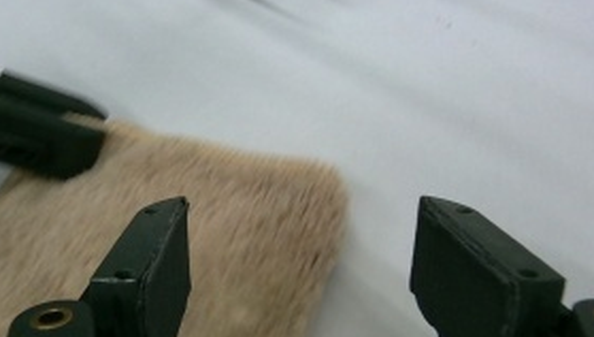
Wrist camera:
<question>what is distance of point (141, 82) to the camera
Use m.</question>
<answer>0.211 m</answer>
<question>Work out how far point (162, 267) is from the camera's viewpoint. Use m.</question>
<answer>0.076 m</answer>
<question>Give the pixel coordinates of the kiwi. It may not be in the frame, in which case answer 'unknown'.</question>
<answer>unknown</answer>
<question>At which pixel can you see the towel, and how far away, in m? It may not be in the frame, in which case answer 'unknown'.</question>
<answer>(237, 265), 0.144 m</answer>
